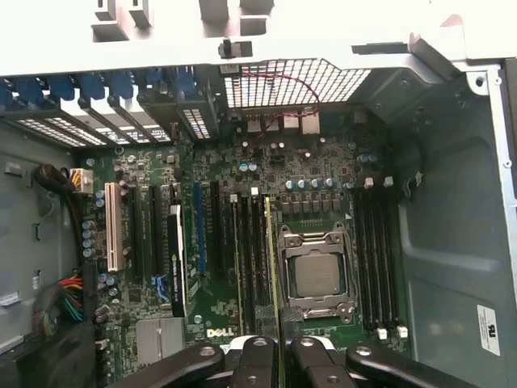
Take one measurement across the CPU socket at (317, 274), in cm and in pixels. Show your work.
True size ≈ 8.3 cm
Opposite edges: (312, 232), (322, 316)
Size in the image = √((322 − 312)² + (316 − 232)²) = 85 px
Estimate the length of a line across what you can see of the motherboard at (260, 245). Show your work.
True size ≈ 30.7 cm
Opposite edges: (92, 262), (394, 232)
Size in the image = √((394 − 92)² + (262 − 232)²) = 303 px
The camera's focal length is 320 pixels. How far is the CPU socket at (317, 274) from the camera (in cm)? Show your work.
Depth = focal length × true size ÷ size in the image = 320 × 8.3 ÷ 85 = 31.2 cm
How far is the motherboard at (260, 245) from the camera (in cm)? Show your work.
Depth = focal length × true size ÷ size in the image = 320 × 30.7 ÷ 303 = 32.4 cm
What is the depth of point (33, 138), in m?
0.264
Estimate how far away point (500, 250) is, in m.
0.201
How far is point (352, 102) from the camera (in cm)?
30.2
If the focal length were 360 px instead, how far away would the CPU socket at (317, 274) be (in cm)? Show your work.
Depth = focal length × true size ÷ size in the image = 360 × 8.3 ÷ 85 = 35.2 cm
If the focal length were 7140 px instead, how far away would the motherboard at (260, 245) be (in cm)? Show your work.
Depth = focal length × true size ÷ size in the image = 7140 × 30.7 ÷ 303 = 723.4 cm
